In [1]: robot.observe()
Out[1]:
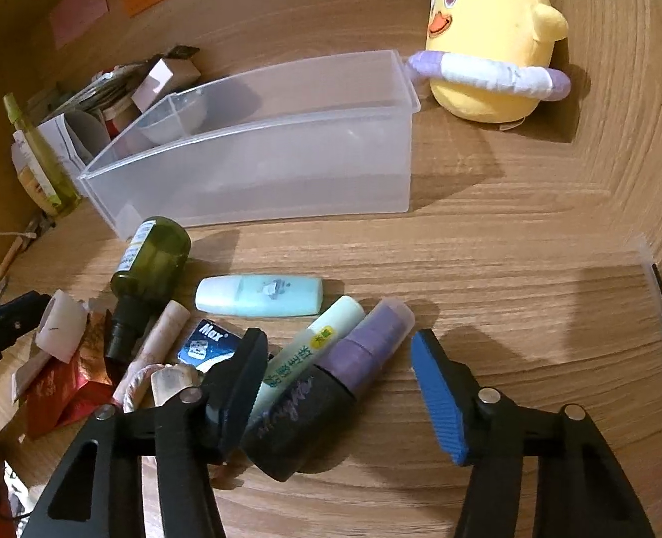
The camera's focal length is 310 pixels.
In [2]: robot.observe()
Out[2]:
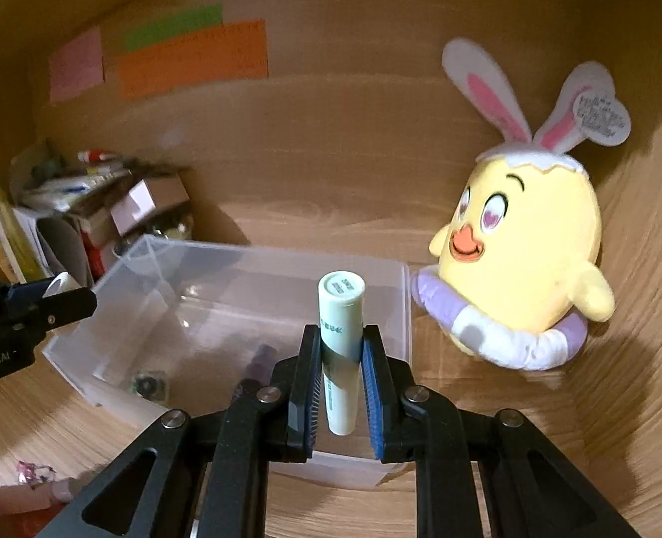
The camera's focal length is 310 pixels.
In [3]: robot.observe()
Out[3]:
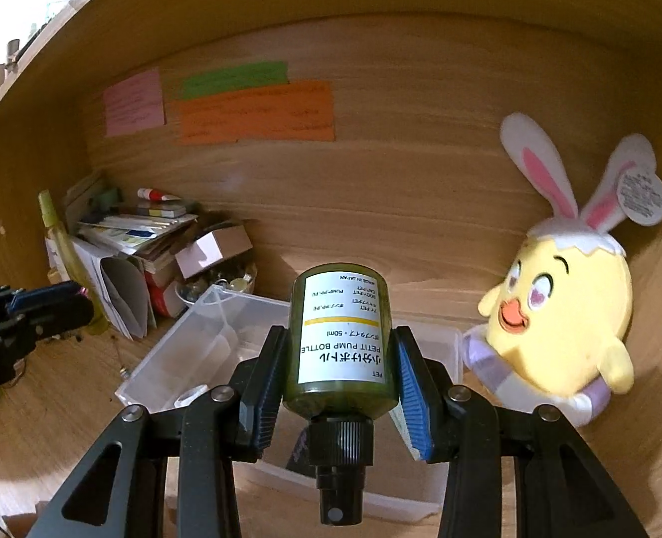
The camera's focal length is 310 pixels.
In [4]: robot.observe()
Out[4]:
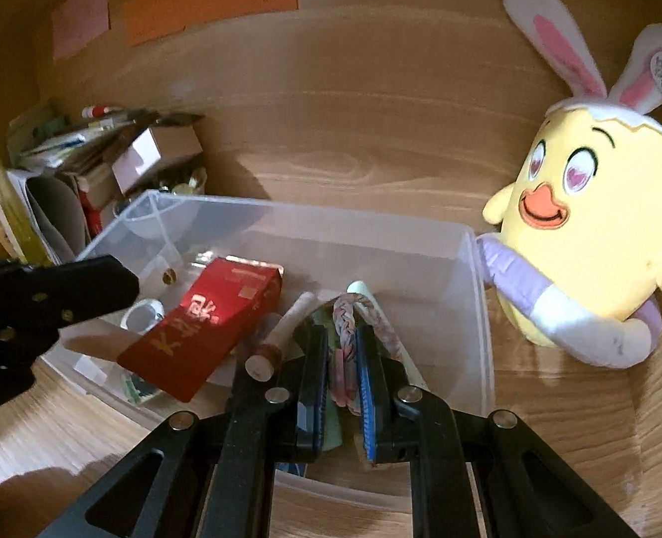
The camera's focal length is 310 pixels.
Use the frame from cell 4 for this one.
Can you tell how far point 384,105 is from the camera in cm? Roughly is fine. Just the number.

23

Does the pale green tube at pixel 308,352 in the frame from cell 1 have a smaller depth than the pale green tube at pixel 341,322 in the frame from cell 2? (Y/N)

N.

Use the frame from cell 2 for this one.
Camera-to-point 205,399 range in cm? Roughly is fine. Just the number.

22

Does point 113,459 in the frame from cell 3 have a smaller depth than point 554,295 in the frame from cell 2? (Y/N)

Y.

